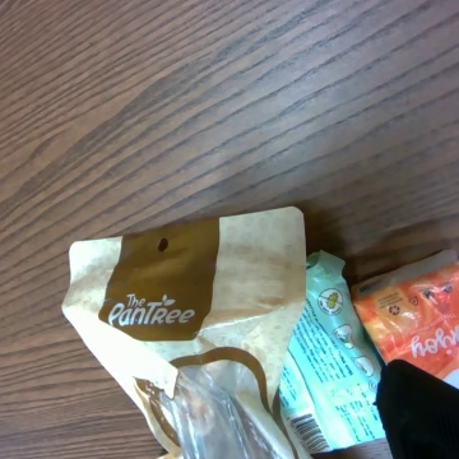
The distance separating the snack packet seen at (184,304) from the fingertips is 11 cm.
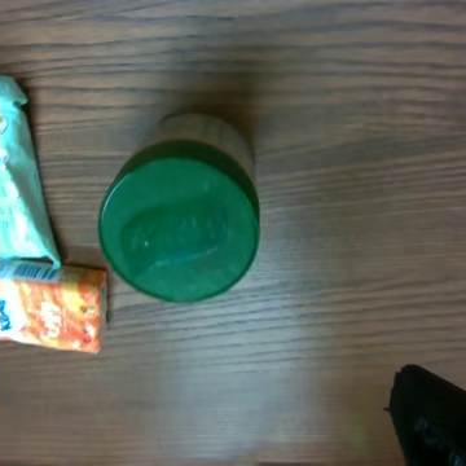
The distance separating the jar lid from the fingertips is 8 cm.
